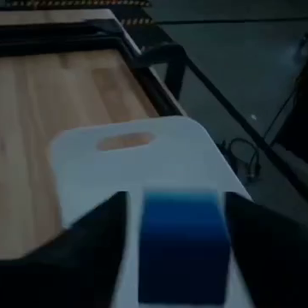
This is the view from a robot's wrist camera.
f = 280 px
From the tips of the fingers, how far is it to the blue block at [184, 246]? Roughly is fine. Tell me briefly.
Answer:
The gap between the jaw tips and the blue block at [184, 246] is about 3 centimeters.
